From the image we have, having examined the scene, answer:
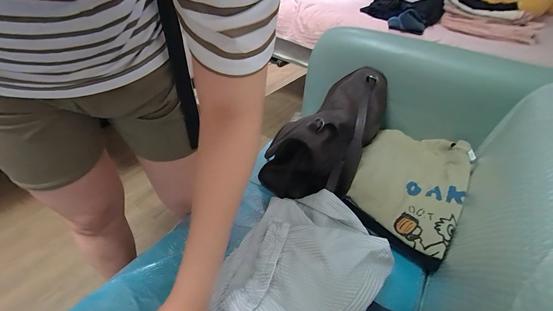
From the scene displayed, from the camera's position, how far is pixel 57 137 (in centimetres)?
40.7

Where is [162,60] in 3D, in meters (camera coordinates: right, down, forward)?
(-0.193, -0.160, 0.418)

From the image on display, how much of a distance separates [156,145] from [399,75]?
572 millimetres

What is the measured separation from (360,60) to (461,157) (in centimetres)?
34.6

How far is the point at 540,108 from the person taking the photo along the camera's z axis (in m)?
0.445

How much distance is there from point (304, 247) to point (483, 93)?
475 millimetres

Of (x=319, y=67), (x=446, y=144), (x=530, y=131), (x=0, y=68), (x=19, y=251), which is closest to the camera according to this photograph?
(x=0, y=68)

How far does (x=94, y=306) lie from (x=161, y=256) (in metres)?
0.122

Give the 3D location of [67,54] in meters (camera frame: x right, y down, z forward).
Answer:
(-0.283, -0.136, 0.335)

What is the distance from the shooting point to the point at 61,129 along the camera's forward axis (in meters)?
0.408

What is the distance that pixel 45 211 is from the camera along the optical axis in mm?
978

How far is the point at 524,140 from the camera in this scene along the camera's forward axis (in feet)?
1.546

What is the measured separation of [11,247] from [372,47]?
1.340 m

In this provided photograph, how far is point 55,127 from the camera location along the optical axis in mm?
398

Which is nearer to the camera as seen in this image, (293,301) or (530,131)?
(293,301)

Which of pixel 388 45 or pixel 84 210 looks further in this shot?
pixel 388 45

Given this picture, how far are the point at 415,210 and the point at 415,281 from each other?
135 millimetres

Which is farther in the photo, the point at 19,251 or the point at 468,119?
the point at 19,251

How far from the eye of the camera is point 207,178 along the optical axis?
269 millimetres

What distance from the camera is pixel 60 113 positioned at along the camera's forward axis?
40.2 cm

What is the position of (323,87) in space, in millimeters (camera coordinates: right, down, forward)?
(144, -206, 758)

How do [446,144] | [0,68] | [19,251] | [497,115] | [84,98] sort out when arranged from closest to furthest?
[0,68]
[84,98]
[497,115]
[446,144]
[19,251]

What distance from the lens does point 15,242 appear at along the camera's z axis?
2.886 feet
